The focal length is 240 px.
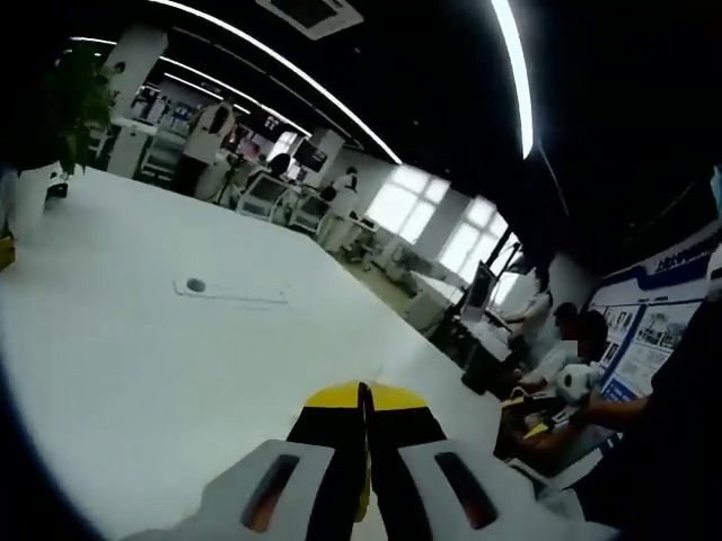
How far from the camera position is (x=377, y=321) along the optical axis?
71.5cm

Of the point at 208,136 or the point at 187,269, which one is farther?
the point at 208,136

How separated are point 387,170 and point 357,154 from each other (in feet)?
4.048

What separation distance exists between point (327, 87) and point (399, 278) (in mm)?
4031

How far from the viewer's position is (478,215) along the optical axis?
4553 mm

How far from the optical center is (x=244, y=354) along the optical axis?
311 mm

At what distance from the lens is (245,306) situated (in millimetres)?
418

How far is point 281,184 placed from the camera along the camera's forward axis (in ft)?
7.372

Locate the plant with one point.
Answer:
[56, 102]

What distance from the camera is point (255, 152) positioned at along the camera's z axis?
2.745 metres

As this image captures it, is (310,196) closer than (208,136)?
No

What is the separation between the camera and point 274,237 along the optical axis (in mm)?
889

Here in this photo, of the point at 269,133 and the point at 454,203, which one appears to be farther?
the point at 454,203

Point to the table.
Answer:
(135,371)

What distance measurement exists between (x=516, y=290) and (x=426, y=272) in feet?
6.179

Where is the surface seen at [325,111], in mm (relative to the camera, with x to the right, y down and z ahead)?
(-957, -3824, 4761)

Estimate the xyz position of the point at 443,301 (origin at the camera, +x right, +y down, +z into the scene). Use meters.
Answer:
(0.695, 0.276, 2.026)

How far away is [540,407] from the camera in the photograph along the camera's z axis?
1.010 ft

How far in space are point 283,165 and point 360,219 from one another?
301.3 cm
